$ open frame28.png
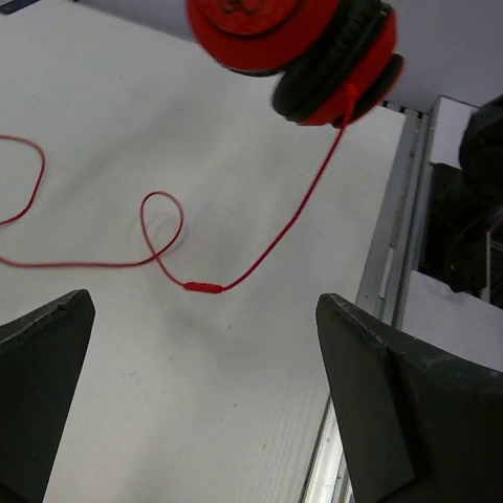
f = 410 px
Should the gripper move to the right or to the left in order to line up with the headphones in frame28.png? right
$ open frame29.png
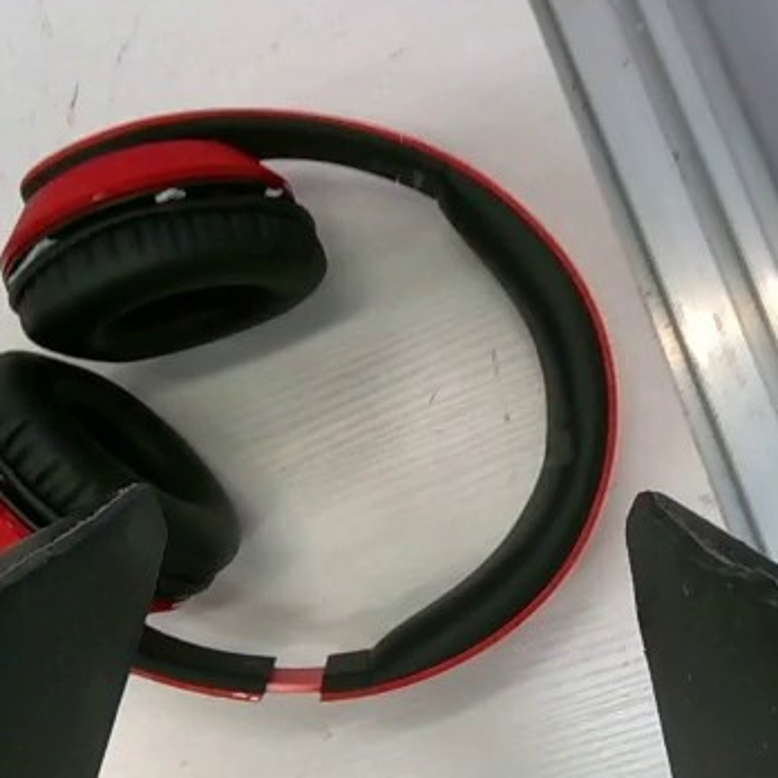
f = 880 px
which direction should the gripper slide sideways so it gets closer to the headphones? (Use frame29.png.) left
